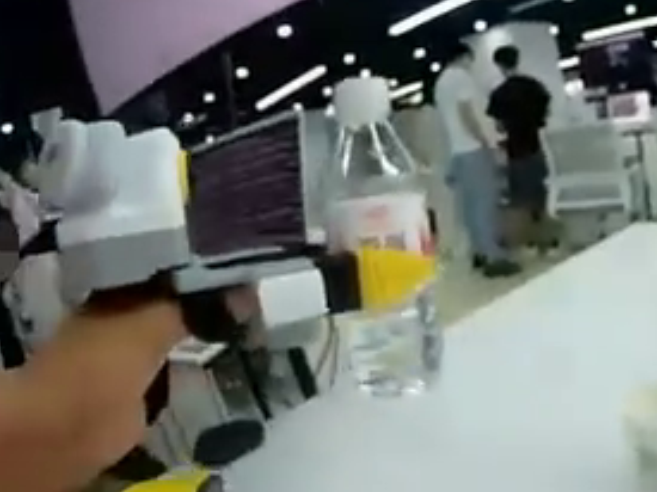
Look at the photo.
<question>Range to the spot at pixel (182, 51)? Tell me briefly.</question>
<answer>The spot at pixel (182, 51) sits 74.4 centimetres from the camera.</answer>
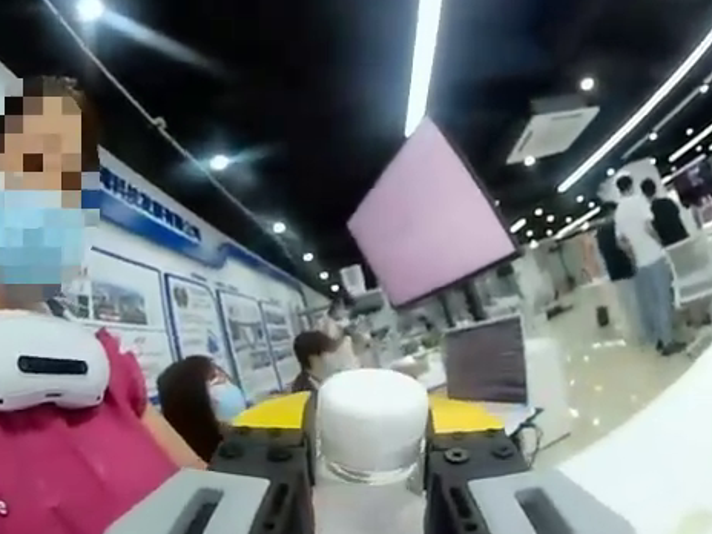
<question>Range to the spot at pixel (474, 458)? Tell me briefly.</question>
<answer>The spot at pixel (474, 458) sits 6.8 centimetres from the camera.</answer>
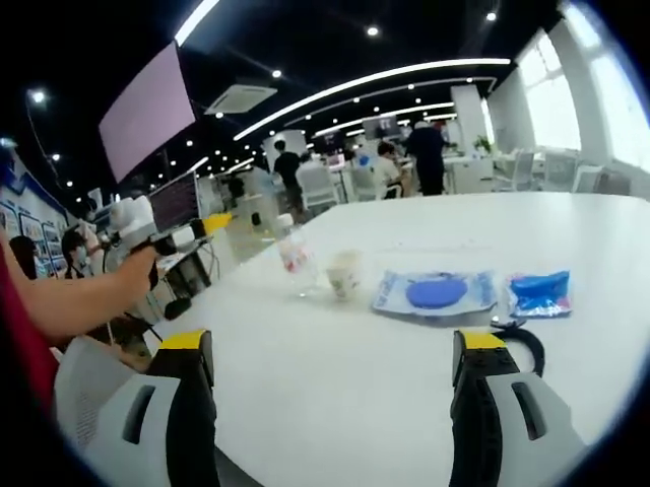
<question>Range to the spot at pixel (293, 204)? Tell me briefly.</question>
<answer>The spot at pixel (293, 204) sits 335.3 centimetres from the camera.</answer>
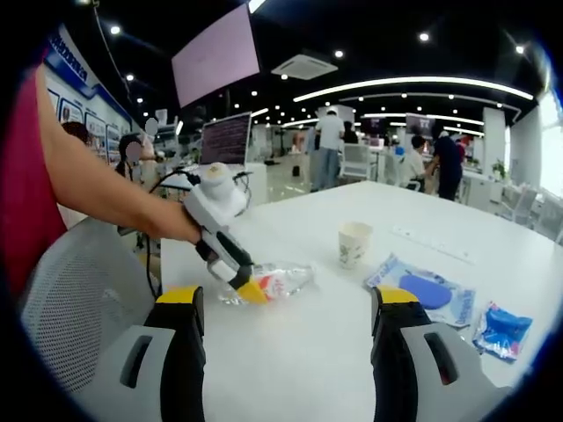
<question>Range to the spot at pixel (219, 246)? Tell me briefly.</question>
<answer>The spot at pixel (219, 246) sits 22.7 centimetres from the camera.</answer>
